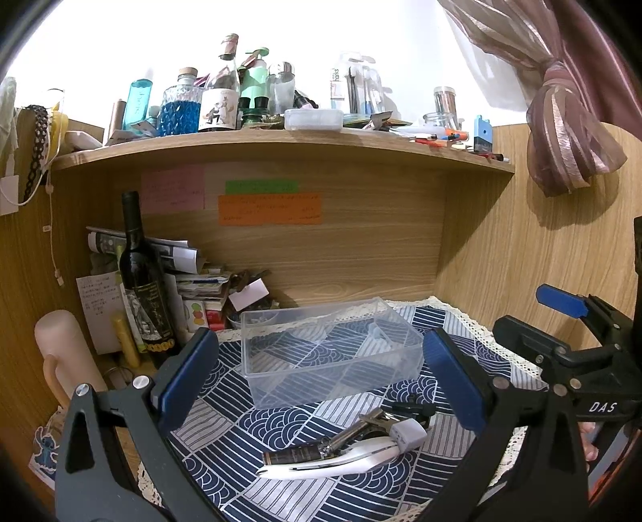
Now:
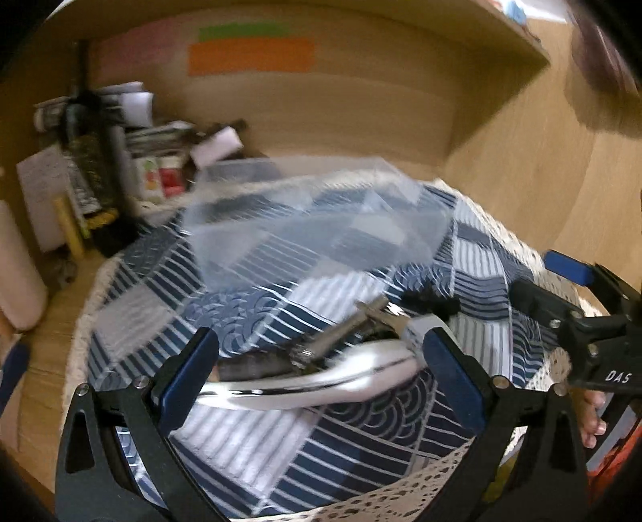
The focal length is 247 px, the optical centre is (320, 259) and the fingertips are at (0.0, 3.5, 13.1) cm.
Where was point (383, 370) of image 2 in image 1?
[378, 452]
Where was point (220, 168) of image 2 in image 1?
[256, 314]
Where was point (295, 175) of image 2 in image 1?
[313, 316]
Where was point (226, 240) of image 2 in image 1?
[265, 372]
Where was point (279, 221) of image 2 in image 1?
[302, 354]
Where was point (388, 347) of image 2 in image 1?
[380, 440]
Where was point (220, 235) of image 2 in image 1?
[260, 367]
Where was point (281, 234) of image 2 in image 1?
[305, 366]
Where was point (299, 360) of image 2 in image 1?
[323, 451]
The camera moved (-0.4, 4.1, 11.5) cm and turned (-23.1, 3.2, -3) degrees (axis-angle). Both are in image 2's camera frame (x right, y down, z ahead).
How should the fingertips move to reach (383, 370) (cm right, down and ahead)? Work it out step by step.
In image 1: (378, 452)
Lens distortion: too large to triangulate
Depth by eye ≈ 13.8 cm
Right of the camera ≈ 3.9 cm
Down from the camera ≈ 6.9 cm
From the fingertips = (right, down, depth) − fingertips = (3.9, 6.9, 13.8) − (0.0, 3.5, 13.1) = (3.9, 3.4, 0.7) cm
Between the fingers? no
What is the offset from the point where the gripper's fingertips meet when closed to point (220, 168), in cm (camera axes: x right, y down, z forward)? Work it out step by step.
In image 1: (256, 314)
Lens distortion: too large to triangulate
Depth by eye ≈ 28.1 cm
Right of the camera ≈ -12.8 cm
Down from the camera ≈ -11.5 cm
From the fingertips = (right, down, depth) − fingertips = (-12.8, -11.5, 28.1) − (0.0, 3.5, 13.1) = (-12.8, -15.0, 15.0) cm
Between the fingers? no
